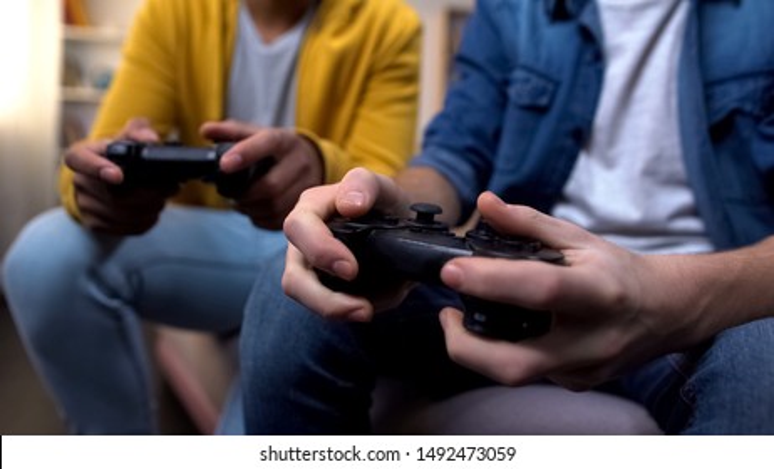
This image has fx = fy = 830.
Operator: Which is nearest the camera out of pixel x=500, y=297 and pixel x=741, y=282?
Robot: Closer: pixel x=500, y=297
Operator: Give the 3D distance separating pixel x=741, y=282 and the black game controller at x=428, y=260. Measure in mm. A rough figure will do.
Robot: About 214 mm apart.
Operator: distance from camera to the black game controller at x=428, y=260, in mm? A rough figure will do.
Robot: 472 mm.
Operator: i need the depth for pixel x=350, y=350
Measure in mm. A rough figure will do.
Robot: 612 mm, roughly.
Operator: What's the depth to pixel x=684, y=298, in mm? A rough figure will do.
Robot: About 494 mm.
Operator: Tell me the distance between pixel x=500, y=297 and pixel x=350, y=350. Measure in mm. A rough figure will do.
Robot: Straight line: 202 mm.
